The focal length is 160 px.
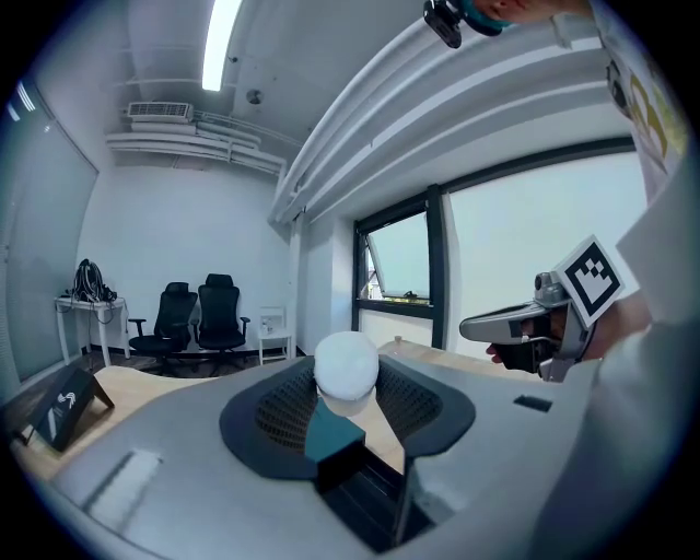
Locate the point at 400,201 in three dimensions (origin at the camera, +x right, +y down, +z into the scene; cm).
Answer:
(45.8, -67.1, 135.2)

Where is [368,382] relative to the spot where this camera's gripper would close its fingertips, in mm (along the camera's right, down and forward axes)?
(3, 6, -26)

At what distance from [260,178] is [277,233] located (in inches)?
37.71

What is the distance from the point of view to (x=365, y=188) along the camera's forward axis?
131.1cm

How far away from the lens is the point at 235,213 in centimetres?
203.0

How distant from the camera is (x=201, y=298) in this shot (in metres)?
1.620

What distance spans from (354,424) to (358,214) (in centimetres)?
171.3

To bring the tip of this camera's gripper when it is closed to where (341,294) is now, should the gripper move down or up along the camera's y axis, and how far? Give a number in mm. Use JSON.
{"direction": "down", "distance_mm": 125}

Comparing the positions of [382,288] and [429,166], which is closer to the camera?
[429,166]

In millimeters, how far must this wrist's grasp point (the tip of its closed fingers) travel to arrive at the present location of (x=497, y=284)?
1136

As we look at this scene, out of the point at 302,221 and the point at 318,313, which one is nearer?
the point at 318,313

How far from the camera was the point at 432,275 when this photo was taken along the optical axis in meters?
1.083

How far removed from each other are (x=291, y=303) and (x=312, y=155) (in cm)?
166.1

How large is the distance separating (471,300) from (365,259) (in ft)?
3.796

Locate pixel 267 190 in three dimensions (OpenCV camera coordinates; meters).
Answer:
(-1.297, -1.383, 2.305)

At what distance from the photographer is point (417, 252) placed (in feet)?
4.663

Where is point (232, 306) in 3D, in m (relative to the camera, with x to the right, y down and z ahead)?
(-1.509, 0.380, 1.872)

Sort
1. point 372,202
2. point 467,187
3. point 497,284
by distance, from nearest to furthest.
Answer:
point 497,284, point 467,187, point 372,202

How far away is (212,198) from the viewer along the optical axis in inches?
71.52

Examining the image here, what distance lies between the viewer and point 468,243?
962mm

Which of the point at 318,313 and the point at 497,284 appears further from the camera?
the point at 318,313

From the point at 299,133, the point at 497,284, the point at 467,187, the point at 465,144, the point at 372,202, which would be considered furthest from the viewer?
the point at 299,133

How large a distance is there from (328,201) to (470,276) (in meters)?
1.589

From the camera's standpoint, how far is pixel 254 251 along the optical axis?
7.218ft

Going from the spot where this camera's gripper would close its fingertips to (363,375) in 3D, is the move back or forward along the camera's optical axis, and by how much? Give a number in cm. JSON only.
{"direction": "back", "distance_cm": 2.5}

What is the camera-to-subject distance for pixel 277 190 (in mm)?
1959

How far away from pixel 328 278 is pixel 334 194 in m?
0.902
